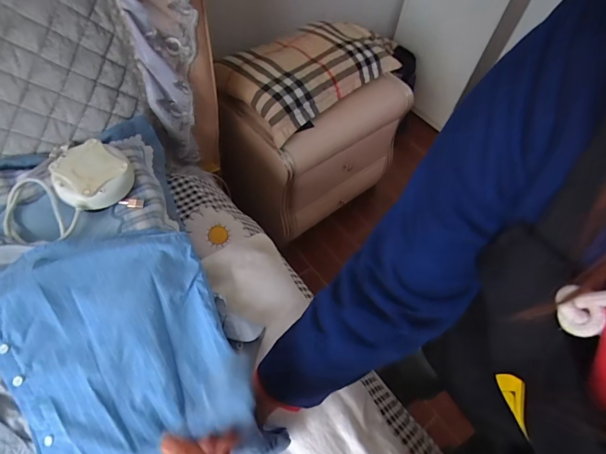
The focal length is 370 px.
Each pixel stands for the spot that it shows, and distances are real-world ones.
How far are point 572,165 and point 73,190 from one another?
0.629 meters

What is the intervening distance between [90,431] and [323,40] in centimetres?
103.6

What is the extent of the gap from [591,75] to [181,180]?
0.714m

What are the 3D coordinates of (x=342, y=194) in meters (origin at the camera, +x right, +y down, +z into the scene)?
(0.136, -0.114, 1.303)

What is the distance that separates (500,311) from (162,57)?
72.6 cm

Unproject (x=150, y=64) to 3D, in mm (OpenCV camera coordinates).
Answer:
(-297, -315, 720)

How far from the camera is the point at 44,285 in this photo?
1.601ft

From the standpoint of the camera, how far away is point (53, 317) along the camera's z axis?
482mm

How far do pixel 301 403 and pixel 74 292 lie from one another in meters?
0.336

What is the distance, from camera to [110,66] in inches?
26.51

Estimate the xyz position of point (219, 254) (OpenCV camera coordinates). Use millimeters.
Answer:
(-139, 46, 617)

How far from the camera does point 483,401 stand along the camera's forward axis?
1.821ft

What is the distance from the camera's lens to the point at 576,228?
18.6cm

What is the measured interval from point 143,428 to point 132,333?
121 mm

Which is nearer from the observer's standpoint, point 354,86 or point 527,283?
point 527,283

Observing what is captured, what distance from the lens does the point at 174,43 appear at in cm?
73.6

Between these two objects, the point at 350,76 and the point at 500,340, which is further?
the point at 350,76

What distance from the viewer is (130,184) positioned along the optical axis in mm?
629

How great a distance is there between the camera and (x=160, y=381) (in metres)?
0.493

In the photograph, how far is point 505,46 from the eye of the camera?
1.356 meters

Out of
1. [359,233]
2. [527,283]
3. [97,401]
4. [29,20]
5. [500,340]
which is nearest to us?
[527,283]

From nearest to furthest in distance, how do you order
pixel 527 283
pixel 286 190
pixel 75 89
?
pixel 527 283, pixel 75 89, pixel 286 190
